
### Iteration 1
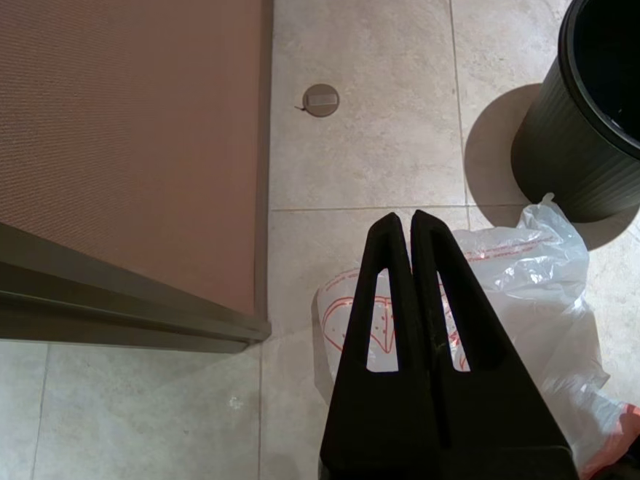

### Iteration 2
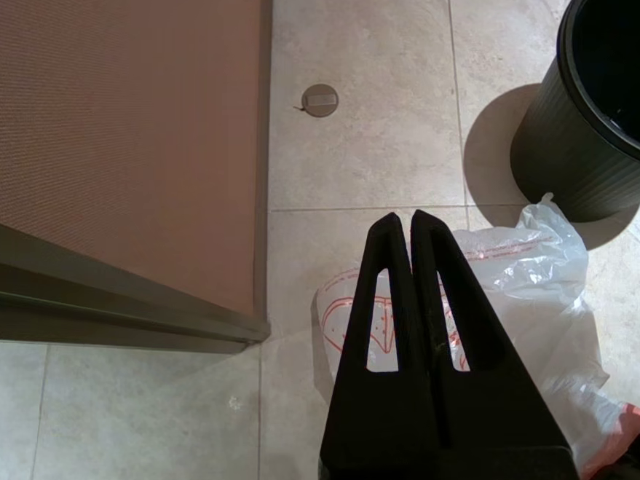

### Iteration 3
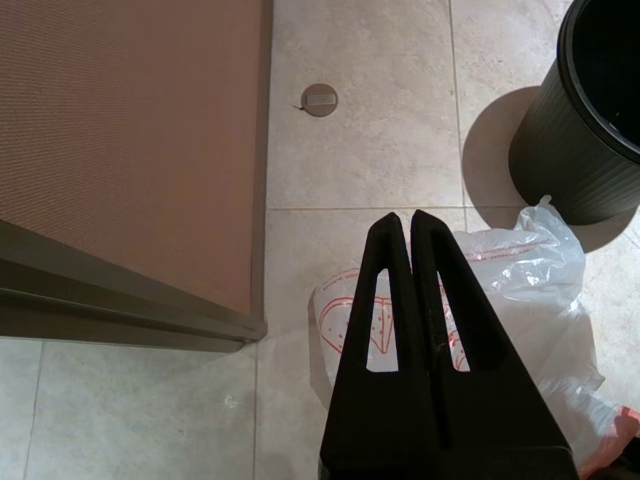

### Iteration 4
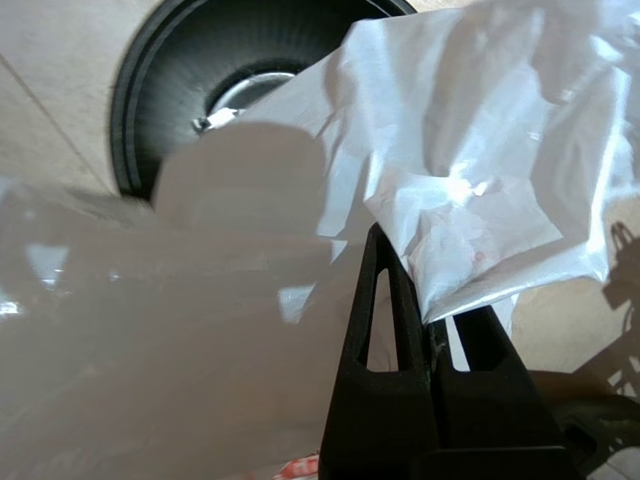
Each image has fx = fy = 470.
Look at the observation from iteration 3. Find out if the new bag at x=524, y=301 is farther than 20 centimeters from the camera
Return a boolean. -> True
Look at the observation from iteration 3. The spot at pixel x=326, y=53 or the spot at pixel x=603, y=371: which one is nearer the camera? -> spot at pixel x=603, y=371
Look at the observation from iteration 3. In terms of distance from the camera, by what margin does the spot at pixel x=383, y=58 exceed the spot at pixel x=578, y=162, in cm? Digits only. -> 27.2
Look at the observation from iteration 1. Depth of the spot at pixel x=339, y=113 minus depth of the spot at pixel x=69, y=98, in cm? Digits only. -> 49.7
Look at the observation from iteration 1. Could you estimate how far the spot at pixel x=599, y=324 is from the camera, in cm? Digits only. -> 63.0
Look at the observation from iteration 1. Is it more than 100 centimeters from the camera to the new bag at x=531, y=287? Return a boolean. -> False
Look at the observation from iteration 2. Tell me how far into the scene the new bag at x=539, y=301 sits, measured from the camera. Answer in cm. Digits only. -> 55.7
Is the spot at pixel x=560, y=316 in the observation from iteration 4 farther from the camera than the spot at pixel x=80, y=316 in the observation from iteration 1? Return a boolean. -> True
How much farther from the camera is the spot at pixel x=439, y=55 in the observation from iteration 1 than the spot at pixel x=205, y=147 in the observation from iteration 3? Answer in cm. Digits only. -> 30.8
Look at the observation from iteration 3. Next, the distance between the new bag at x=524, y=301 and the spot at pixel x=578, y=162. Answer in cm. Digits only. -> 17.5
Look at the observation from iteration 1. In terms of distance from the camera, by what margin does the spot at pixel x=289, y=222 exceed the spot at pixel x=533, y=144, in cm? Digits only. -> 11.3
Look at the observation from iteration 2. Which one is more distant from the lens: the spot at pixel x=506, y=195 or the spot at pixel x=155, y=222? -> spot at pixel x=506, y=195
